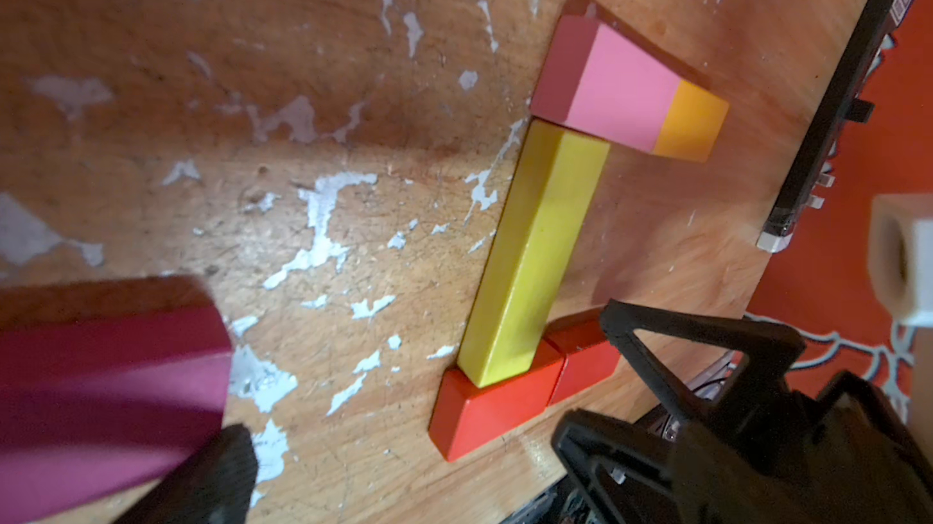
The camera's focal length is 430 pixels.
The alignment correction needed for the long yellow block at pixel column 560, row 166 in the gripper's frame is 32 mm to the right and 36 mm up.
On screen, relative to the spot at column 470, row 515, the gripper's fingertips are higher.
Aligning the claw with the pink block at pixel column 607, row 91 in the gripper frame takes 46 mm to the right and 56 mm up.
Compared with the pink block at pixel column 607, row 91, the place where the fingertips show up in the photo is lower.
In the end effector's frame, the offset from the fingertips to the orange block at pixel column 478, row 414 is 8 mm to the right, 49 mm down and 46 mm forward.
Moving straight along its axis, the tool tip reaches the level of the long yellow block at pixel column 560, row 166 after 62 mm.
